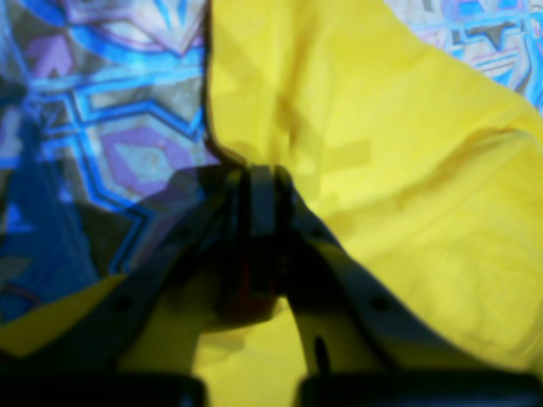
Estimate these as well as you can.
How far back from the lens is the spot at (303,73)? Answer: about 11.9 centimetres
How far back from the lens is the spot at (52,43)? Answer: about 8.3 centimetres
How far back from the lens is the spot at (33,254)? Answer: about 9.0 centimetres
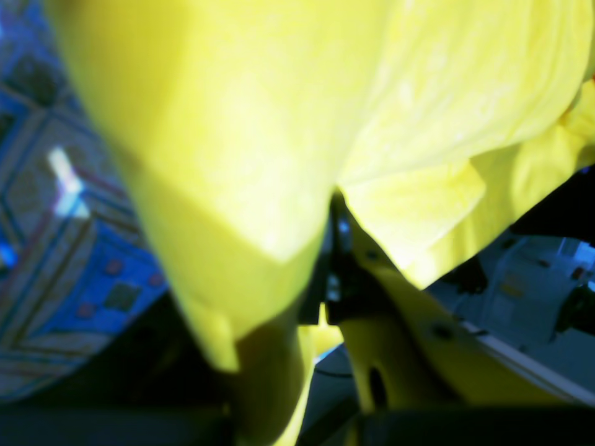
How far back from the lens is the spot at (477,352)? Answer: about 6.0 centimetres
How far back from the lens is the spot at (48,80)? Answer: about 6.7 centimetres
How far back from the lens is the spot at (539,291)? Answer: about 204.5 centimetres
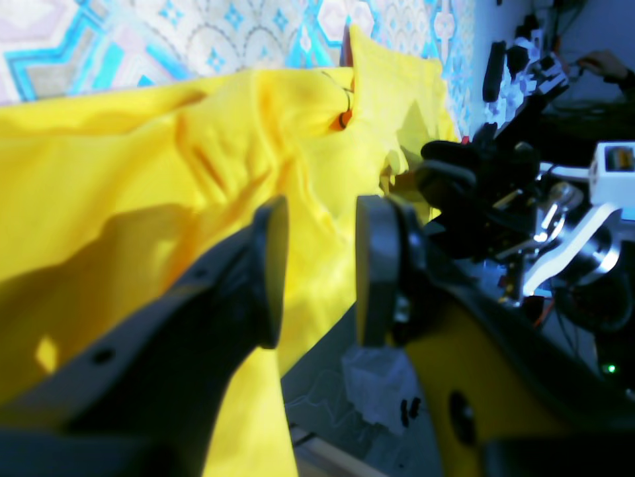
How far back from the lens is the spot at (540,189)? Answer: about 26.6 centimetres
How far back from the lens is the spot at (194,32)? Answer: about 19.0 centimetres
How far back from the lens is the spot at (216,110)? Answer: about 19.1 centimetres
